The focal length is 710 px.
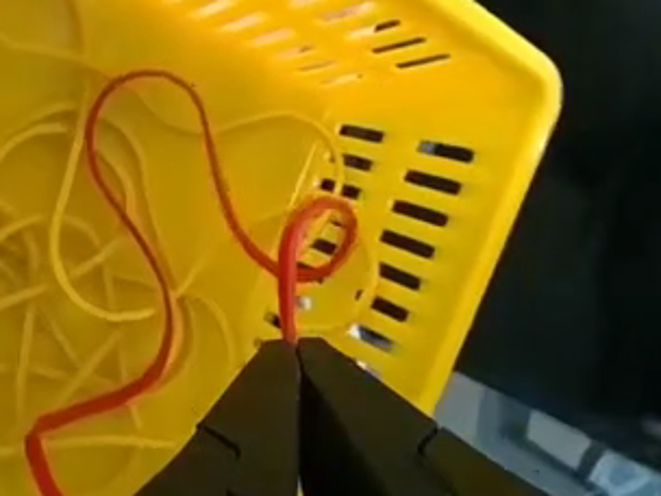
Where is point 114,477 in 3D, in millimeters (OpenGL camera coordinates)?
(-51, -54, -160)

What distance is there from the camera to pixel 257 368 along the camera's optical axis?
93 mm

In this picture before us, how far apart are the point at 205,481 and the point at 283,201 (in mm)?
114

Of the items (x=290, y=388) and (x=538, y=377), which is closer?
(x=290, y=388)

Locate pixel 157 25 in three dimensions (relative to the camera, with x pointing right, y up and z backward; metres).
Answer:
(-0.036, 0.046, -0.142)

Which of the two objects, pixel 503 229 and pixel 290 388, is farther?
pixel 503 229

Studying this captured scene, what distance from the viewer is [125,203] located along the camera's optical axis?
0.15 meters

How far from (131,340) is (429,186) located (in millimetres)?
74

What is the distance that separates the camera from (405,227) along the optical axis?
0.15m

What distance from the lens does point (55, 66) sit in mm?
133

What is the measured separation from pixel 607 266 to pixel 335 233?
1.623ft

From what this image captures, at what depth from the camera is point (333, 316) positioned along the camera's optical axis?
156 millimetres

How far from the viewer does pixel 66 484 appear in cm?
15.3

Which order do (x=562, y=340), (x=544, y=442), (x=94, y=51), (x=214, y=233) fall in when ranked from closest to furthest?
(x=94, y=51), (x=214, y=233), (x=562, y=340), (x=544, y=442)

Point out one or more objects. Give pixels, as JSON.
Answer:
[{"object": "tan bands", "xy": [92, 440]}, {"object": "red rubber band", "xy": [135, 220]}]

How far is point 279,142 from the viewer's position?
0.547ft

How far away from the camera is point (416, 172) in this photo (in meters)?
0.16

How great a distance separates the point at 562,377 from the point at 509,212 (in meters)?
0.54
